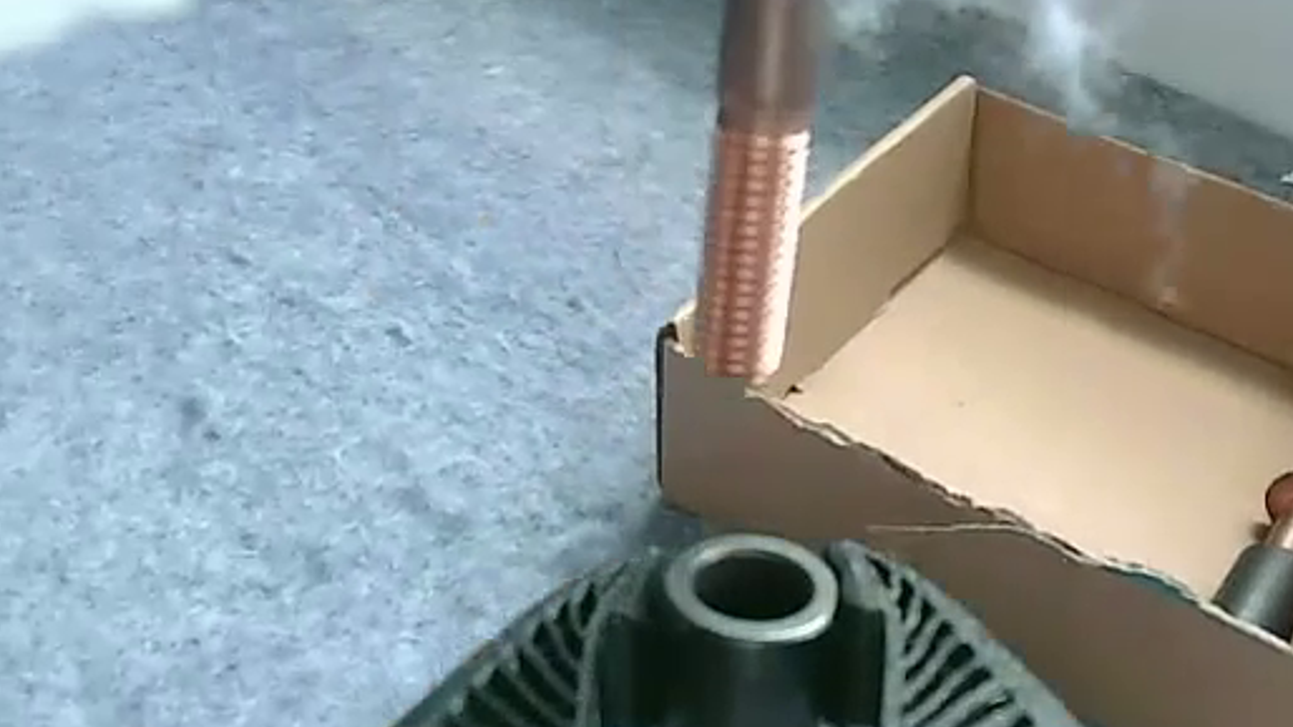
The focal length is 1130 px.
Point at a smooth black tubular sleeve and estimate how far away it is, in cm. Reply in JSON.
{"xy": [748, 602], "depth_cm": 11.8}
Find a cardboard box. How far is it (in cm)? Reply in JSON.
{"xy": [1067, 345], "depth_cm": 33.3}
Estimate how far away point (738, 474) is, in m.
0.250
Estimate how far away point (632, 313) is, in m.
0.327
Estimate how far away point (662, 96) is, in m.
0.427
